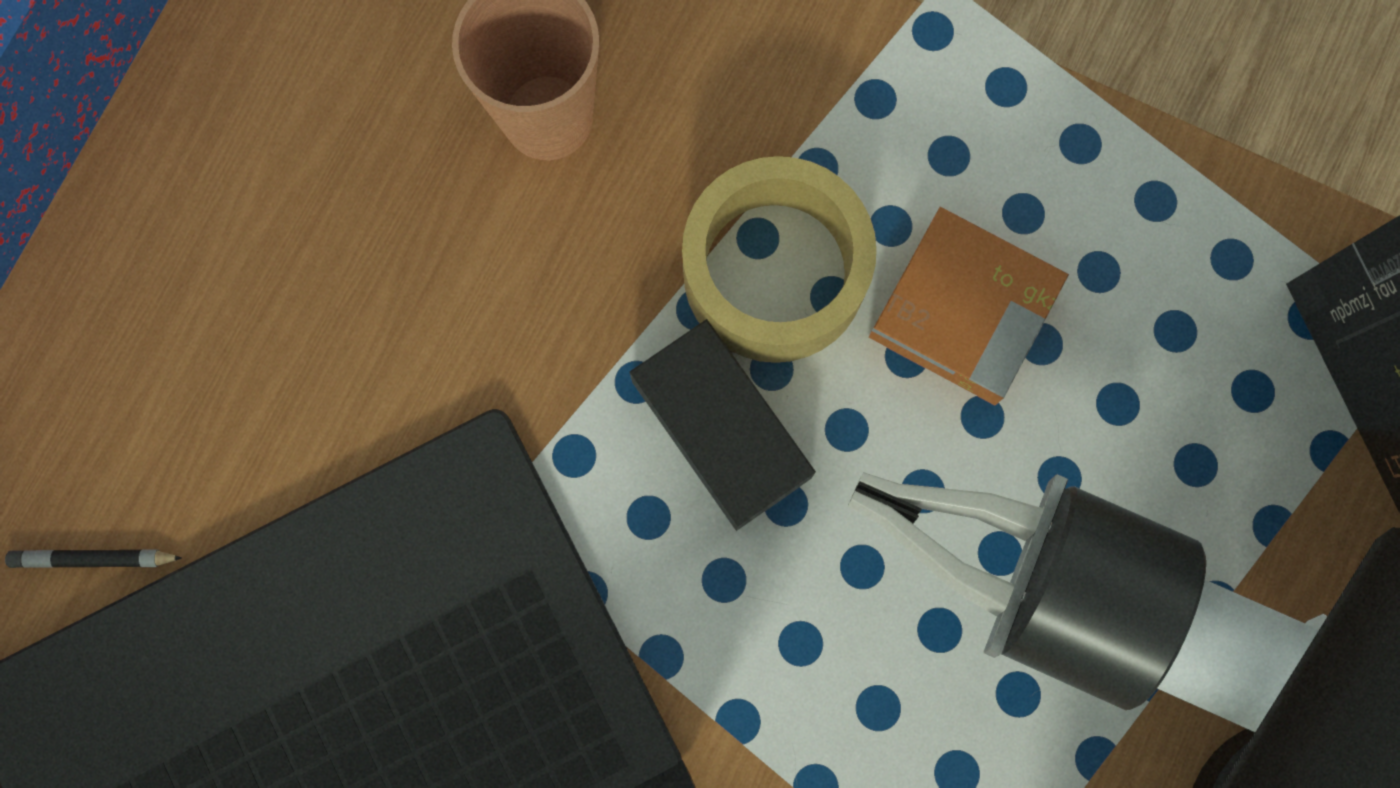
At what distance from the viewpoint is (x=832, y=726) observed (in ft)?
2.48

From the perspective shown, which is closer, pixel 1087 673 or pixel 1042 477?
pixel 1087 673

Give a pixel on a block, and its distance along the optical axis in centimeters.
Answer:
(721, 424), 74.6 centimeters

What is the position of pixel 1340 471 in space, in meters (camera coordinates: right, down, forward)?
(0.341, 0.041, 0.778)

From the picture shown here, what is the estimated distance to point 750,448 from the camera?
0.74 m

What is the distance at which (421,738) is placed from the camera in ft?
2.44

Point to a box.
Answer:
(969,306)

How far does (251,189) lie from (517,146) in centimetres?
15.0

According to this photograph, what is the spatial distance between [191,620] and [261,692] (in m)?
0.05

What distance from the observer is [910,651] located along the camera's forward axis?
2.503 feet

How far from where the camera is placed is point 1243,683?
0.61m

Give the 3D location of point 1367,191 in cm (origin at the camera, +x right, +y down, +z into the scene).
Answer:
(67.0, -20.3, 146.7)

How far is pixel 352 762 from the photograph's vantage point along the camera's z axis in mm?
742

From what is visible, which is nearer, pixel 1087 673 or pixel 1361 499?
pixel 1087 673

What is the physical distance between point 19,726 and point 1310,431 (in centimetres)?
69.1

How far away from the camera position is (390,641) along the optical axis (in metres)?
0.75

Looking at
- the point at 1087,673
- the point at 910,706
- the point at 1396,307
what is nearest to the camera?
the point at 1087,673

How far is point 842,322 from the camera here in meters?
0.74

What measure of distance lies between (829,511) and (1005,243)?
16.9cm
